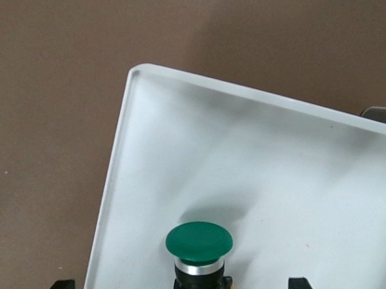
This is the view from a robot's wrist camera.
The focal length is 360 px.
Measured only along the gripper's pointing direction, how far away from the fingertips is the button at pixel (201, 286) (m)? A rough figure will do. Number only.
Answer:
0.04
